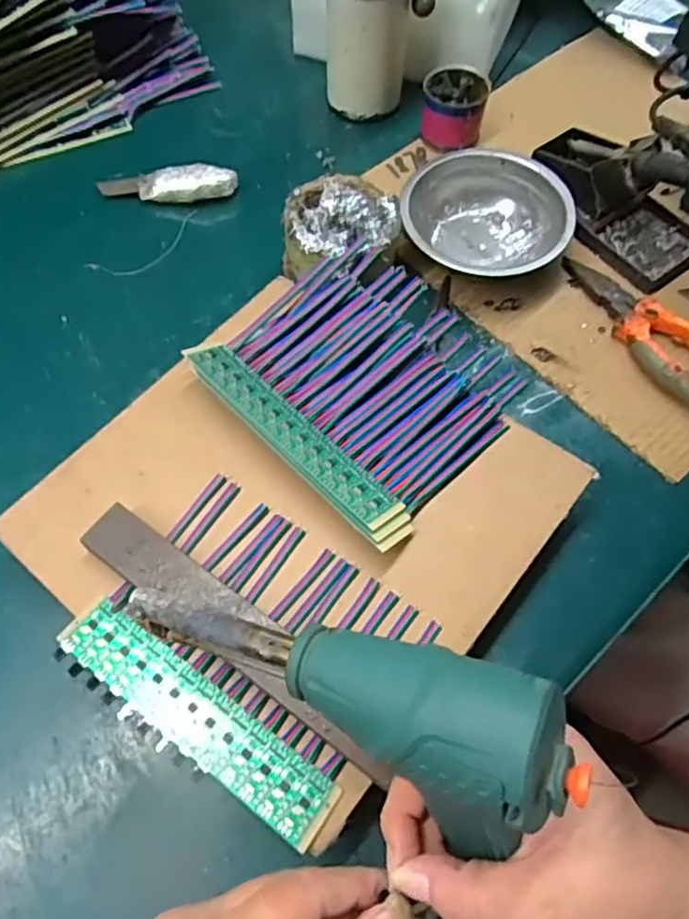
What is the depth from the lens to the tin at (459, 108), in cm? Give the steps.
Opposite edges: (454, 64), (454, 150)
Real size across the line of sight ≈ 7.6 cm
Size in pixels = 150 − 64 = 86 px
Focal length ≈ 630 px
Depth = focal length × real size ÷ size in pixels = 630 × 7.6 ÷ 86 = 55.7 cm
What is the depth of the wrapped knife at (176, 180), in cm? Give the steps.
Opposite edges: (101, 195), (238, 178)
Real size across the line of sight ≈ 11.9 cm
Size in pixels = √((238 − 101)² + (195 − 178)²) = 138 px
Depth = focal length × real size ÷ size in pixels = 630 × 11.9 ÷ 138 = 54.3 cm
